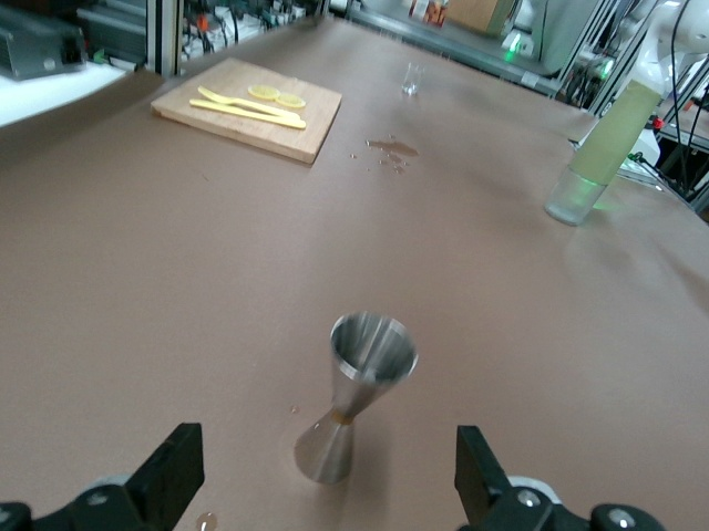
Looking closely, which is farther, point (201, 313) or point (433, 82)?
point (433, 82)

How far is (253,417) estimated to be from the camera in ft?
0.993

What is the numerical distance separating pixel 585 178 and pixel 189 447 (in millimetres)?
731

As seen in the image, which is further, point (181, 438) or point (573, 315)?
point (573, 315)

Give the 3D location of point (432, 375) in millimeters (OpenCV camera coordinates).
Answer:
(66, 94, 383)

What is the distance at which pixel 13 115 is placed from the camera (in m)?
0.509

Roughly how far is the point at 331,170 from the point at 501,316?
32.3 cm

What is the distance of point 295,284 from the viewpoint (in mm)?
421

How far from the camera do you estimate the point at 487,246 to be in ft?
1.960

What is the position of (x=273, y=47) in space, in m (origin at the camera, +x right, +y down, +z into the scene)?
(-0.219, -0.572, 1.089)

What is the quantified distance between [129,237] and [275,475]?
26.5cm

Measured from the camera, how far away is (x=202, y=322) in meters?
0.353

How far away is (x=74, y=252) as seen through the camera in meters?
0.370

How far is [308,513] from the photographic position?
10.40 inches

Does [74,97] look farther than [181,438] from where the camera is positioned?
Yes

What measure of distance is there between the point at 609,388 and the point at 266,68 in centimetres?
88.1

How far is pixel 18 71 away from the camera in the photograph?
569mm
